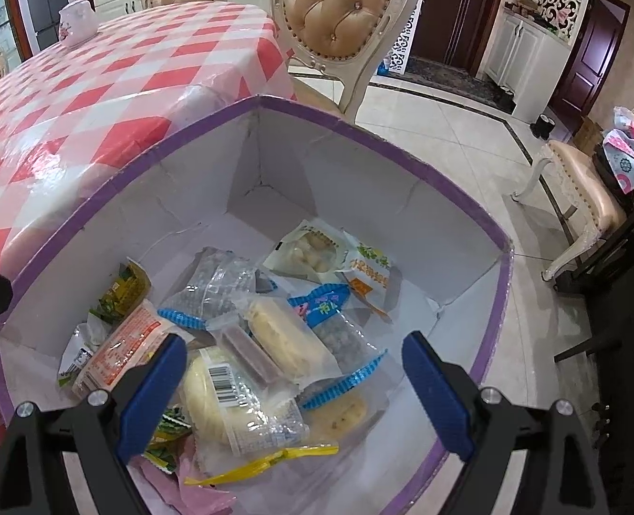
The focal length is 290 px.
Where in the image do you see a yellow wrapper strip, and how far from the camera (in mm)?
[263, 461], 140 mm

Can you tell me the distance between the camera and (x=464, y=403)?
0.223 feet

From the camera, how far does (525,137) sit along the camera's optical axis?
1.857 m

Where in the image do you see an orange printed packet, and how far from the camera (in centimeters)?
(125,349), 17.4 centimeters

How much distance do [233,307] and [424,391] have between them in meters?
0.146

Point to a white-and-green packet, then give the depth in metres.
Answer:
(320,249), 0.263 metres

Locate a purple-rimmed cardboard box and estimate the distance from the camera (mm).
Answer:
(368, 174), 231 mm

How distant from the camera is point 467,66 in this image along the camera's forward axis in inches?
94.83

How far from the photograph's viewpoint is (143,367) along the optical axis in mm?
80

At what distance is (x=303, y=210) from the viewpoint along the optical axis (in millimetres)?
305

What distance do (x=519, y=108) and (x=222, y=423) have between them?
304.0 cm

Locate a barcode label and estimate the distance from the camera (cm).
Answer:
(230, 397), 14.8 cm

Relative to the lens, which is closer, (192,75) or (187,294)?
(187,294)

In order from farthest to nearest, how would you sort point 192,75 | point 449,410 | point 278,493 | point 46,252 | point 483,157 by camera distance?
point 483,157, point 192,75, point 278,493, point 46,252, point 449,410

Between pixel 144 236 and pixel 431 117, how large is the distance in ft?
6.497

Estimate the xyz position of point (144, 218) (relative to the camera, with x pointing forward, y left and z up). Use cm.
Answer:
(20.9, 14.0, 3.2)

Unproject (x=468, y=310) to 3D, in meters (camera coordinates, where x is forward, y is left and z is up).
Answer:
(0.196, -0.113, -0.039)

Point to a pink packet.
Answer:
(201, 502)

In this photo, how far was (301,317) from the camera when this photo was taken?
0.207 meters

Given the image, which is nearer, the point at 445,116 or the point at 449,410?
the point at 449,410

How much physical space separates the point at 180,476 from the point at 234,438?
7.0cm

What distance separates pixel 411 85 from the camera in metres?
1.989

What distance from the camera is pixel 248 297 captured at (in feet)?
0.670
